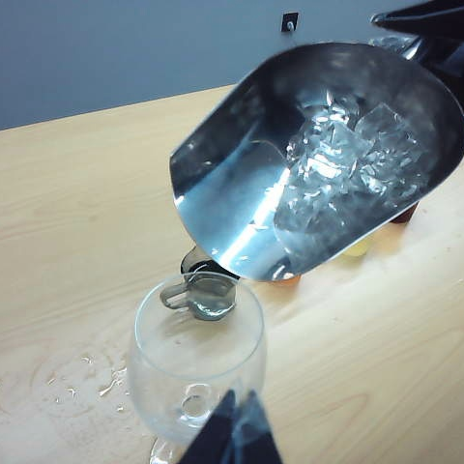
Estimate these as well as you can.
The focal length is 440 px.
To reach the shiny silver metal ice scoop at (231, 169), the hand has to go left.
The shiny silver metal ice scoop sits 22.5 centimetres from the camera.
